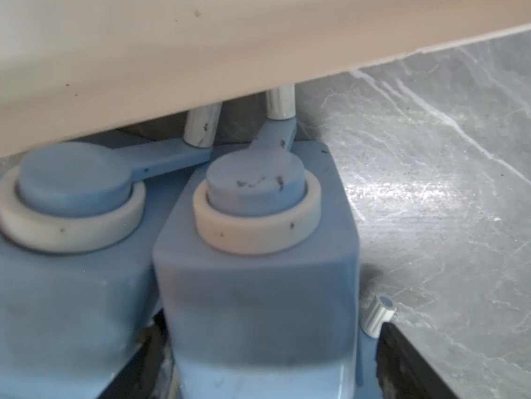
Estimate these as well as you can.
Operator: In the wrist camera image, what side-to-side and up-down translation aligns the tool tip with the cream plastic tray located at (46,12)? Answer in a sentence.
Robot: Lining up the fingers on the cream plastic tray means moving them 0.090 metres to the left and 0.081 metres up.
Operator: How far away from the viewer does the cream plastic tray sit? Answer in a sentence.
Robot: Measured from the camera, the cream plastic tray is 0.122 metres away.
